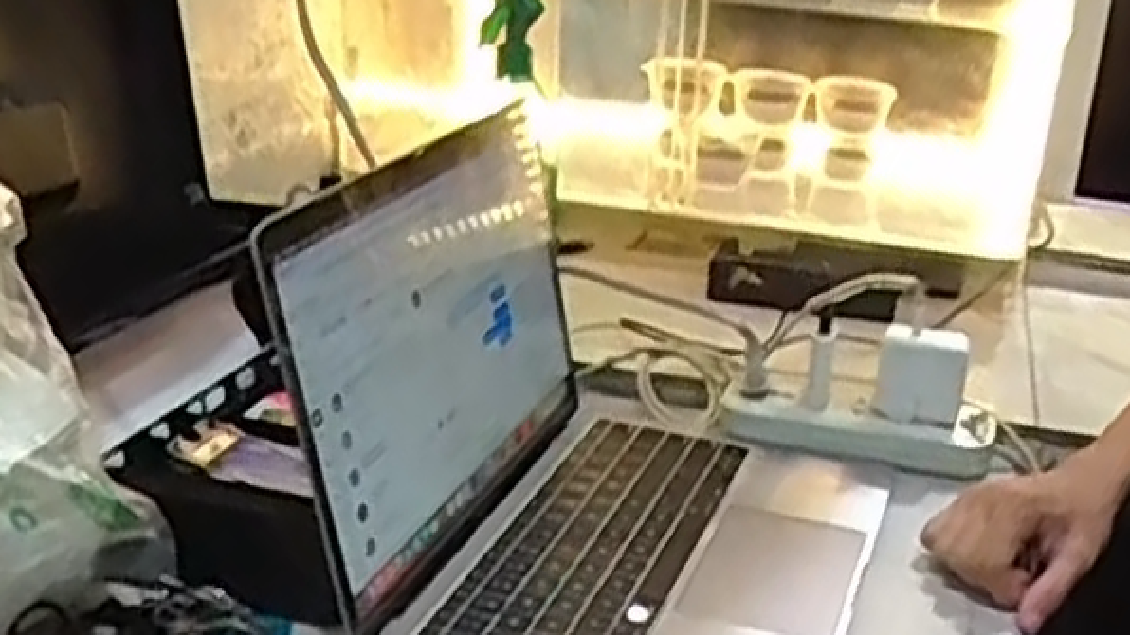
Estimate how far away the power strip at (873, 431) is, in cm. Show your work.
Edges: (718, 420), (993, 444)
True size ≈ 17.9 cm
Size in the image = √((993 − 718)² + (444 − 420)²) = 276 px
Focal length ≈ 1340 px
Depth = focal length × true size / size in the image = 1340 × 17.9 / 276 = 86.9 cm
